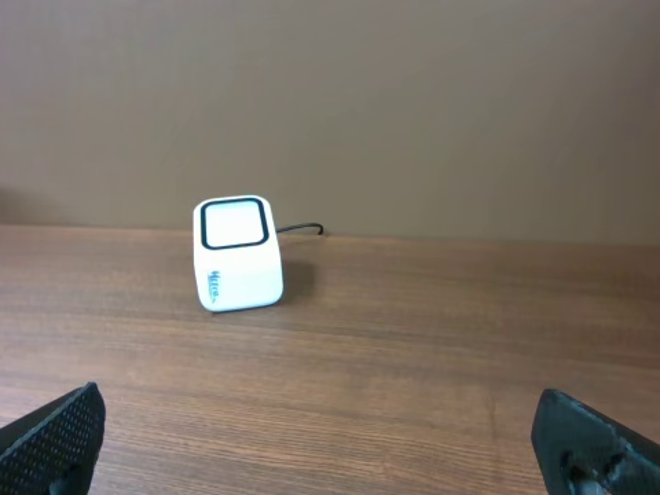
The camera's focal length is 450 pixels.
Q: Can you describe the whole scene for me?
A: A single white device with rounded corners and a black cable stands left of centre on a brown wood-grain surface, near a plain greyish-brown wall. The rest of the surface is mostly empty. Two dark, textured gripper fingers reach in from the lower left and lower right corners.
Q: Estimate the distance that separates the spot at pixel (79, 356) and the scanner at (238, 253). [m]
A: approximately 0.175 meters
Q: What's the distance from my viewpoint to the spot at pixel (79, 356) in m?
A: approximately 0.404 meters
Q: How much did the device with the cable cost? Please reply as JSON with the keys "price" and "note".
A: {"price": null, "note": "The photo can't show what the device cost."}
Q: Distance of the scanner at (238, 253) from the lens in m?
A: approximately 0.454 meters
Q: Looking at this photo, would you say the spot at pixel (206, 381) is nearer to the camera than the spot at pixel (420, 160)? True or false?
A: true
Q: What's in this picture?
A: A white, rounded boxy device with a dark-outlined square on it and a short black cable sits on a brown wood-grain surface.
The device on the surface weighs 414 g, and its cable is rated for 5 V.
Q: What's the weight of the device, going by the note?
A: 414 g
